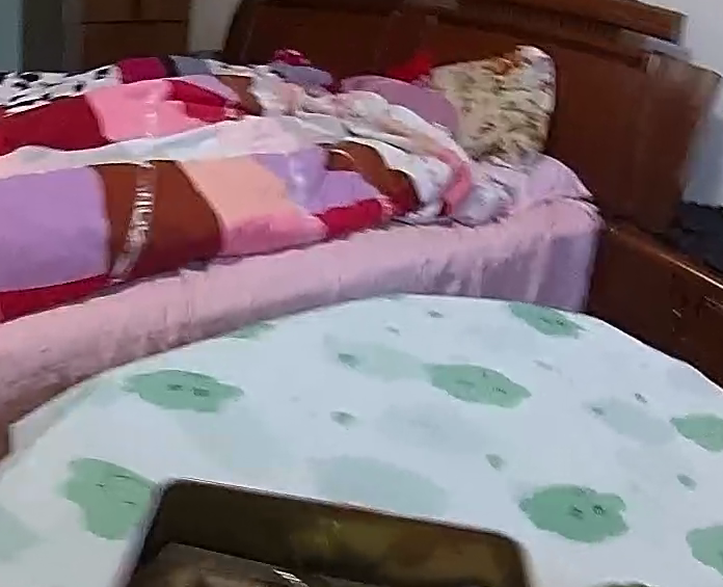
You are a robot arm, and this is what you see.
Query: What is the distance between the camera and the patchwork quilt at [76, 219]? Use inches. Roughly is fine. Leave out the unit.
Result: 30
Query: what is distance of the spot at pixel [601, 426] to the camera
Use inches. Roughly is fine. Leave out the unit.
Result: 15
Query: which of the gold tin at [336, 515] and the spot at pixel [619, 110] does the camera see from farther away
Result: spot at pixel [619, 110]
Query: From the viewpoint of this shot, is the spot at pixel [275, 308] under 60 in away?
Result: Yes.
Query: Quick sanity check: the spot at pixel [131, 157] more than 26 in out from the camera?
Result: Yes.
